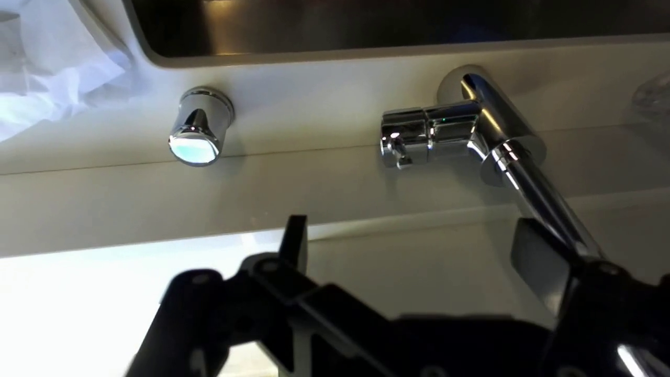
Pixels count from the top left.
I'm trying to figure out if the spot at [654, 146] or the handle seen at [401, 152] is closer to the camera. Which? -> handle seen at [401, 152]
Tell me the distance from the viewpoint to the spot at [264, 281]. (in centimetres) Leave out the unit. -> 10.8
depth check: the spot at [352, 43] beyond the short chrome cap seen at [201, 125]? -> yes
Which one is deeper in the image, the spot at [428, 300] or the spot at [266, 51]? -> spot at [266, 51]
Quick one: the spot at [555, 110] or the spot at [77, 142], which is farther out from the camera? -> spot at [555, 110]
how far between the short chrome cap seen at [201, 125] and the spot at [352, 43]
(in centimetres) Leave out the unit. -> 18.5
